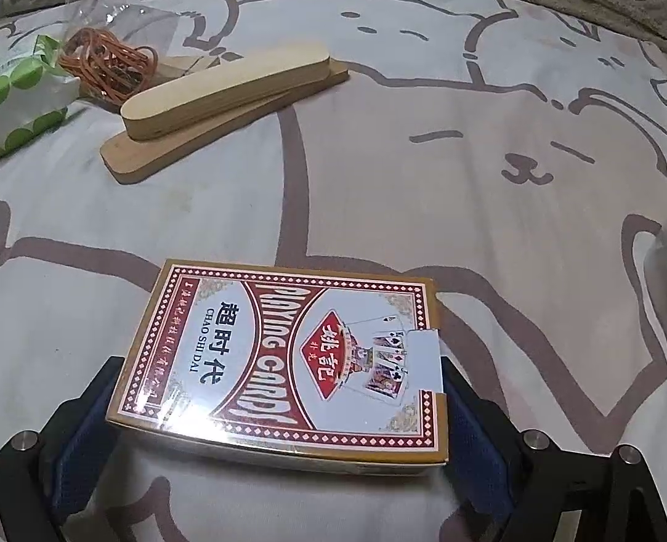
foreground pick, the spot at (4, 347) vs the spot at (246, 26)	The spot at (4, 347)
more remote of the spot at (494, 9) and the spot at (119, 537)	The spot at (494, 9)
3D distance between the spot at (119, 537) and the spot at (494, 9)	54.8cm
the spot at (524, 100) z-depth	23.2cm
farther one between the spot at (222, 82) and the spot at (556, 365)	The spot at (222, 82)
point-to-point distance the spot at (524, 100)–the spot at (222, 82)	20.8cm
